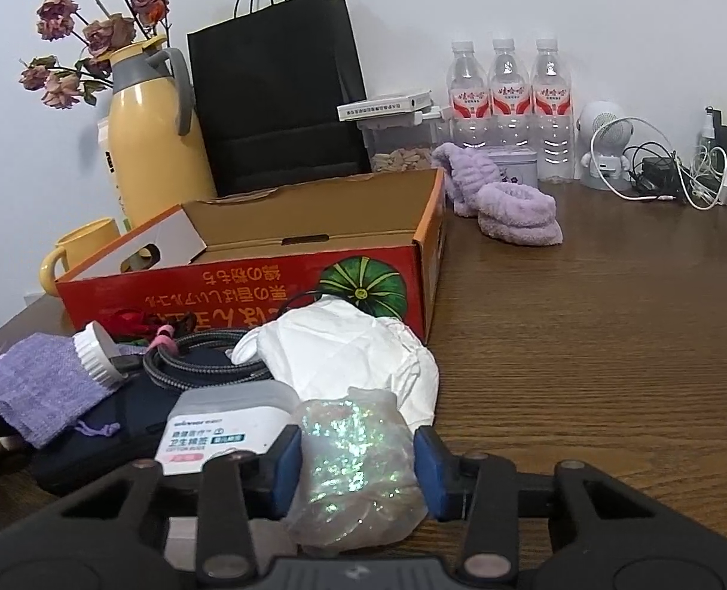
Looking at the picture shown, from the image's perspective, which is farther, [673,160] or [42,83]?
[42,83]

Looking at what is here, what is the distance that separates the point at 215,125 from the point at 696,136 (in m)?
0.794

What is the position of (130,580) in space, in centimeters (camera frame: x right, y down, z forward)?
(-3.2, 3.8, 4.5)

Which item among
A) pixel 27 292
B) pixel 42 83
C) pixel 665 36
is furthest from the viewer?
pixel 27 292

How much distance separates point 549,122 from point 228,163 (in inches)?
19.78

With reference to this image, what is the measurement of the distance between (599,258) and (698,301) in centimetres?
10.8

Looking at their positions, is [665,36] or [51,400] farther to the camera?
[665,36]

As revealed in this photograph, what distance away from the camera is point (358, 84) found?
2.096 ft

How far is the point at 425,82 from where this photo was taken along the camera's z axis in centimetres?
65.0

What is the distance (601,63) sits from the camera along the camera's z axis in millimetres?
553

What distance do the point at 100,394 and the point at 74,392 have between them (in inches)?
0.67

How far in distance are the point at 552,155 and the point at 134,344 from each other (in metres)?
0.607

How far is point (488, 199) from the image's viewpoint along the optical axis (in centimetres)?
42.6

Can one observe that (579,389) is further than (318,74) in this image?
No

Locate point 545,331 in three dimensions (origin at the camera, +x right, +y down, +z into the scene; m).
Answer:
(0.122, 0.023, 0.280)

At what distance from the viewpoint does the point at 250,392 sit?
19.5 cm

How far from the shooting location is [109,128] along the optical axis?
53.5 centimetres

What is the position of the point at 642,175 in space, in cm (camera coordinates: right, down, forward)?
(42.3, -19.0, 56.6)

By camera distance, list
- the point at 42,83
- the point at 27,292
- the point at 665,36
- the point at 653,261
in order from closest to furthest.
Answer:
the point at 653,261
the point at 665,36
the point at 42,83
the point at 27,292

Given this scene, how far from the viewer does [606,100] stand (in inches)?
22.71

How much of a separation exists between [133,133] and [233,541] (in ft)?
1.989

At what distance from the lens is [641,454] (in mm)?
173

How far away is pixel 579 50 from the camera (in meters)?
0.555
